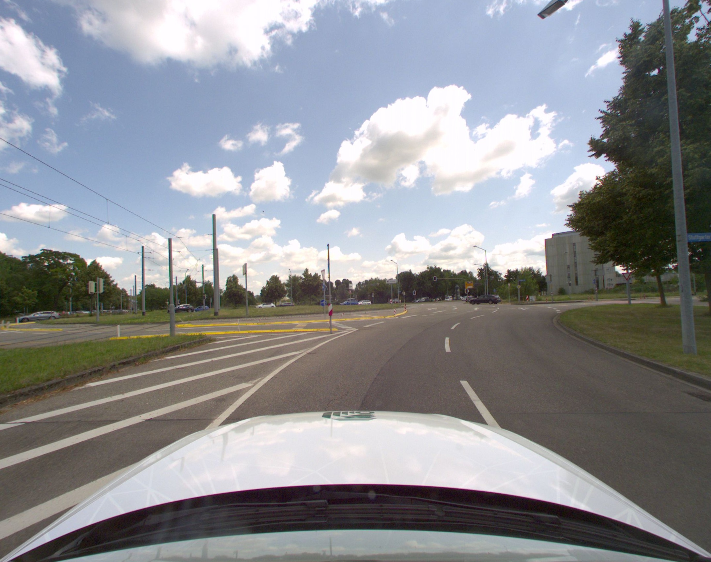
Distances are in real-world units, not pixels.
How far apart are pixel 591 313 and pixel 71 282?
80.0 meters

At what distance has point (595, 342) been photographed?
975cm

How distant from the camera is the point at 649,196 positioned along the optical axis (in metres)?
10.6

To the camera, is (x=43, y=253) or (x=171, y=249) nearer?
(x=171, y=249)

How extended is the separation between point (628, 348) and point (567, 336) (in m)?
3.15

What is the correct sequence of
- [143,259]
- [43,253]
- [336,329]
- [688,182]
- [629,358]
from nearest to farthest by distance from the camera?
[629,358] < [688,182] < [336,329] < [143,259] < [43,253]

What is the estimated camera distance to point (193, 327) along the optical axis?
58.5 feet

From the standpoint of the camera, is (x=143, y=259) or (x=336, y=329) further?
(x=143, y=259)

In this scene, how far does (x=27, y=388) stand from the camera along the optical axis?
16.0ft

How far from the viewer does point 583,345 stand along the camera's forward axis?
31.0 ft

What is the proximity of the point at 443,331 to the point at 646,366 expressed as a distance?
22.7 feet

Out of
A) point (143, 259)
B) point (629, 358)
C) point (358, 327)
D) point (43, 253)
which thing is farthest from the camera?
point (43, 253)

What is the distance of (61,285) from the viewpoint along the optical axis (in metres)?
64.6

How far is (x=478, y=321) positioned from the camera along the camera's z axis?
17.8 m

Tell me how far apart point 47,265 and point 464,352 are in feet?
278

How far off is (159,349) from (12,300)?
8044 centimetres

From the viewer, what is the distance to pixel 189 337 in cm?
1077

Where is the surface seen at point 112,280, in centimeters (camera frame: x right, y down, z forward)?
(-5038, -3, 6447)

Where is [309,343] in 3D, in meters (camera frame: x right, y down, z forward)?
(-1.58, 2.07, 10.60)

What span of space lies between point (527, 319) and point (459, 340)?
10.2 meters

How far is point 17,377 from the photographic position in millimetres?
5214

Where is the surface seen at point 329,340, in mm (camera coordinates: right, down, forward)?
(-920, 2064, 11072)

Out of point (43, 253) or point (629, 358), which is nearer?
point (629, 358)
